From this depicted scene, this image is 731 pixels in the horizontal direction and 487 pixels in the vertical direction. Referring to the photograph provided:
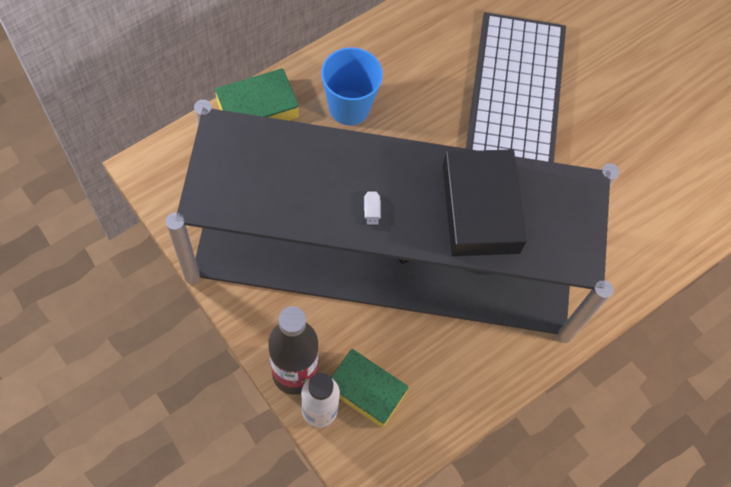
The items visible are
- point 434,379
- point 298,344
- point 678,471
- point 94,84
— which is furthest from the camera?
point 678,471

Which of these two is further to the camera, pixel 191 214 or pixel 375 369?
pixel 375 369

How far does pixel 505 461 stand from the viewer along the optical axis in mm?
2001

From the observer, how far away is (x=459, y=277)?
1.349 meters

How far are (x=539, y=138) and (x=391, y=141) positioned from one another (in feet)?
1.015

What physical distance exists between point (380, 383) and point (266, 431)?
0.793 metres

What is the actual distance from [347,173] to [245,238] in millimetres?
227

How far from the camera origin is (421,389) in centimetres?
129.4

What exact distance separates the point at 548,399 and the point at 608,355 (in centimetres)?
17.0

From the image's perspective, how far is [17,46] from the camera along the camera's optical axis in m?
1.448

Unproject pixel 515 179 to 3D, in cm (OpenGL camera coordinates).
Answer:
(17.9, 7.7, -116.2)

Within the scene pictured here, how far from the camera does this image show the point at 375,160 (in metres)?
1.207

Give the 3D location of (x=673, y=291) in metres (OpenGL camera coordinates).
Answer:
(0.434, -0.068, -1.368)

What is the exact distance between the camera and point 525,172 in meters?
1.212

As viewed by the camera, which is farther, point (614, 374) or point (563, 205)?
point (614, 374)

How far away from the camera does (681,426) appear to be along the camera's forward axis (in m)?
2.050

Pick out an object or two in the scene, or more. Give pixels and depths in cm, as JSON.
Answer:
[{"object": "sponge", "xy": [260, 96], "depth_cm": 141.0}, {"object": "bottle", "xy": [292, 351], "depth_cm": 113.0}]

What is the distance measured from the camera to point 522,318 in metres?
1.331
